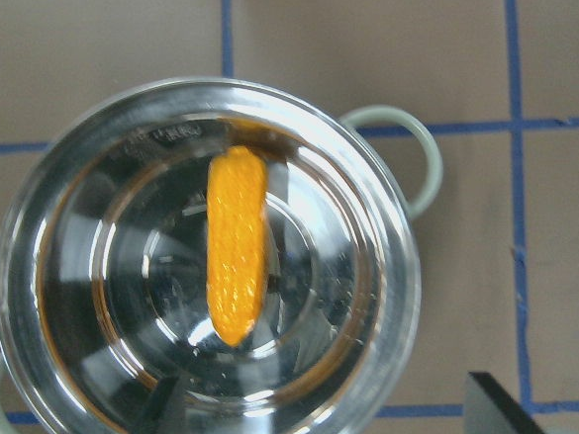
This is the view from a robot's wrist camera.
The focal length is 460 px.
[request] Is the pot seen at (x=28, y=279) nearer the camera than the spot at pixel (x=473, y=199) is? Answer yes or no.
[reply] yes
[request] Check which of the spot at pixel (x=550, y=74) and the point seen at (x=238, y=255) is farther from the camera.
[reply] spot at pixel (x=550, y=74)
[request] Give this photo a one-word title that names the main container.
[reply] Pot
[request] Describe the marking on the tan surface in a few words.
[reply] a grid of blue lines
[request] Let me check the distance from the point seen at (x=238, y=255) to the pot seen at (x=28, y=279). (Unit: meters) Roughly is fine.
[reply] 0.14
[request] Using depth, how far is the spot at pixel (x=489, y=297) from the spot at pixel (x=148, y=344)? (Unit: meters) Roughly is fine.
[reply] 0.30
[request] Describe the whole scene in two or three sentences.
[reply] A shiny metal pot with a pale green loop handle sits on a tan surface marked with blue lines. Inside it lies a single elongated orange object that looks like a toy vegetable. Dark, blurry tips show at the bottom edge of the view.
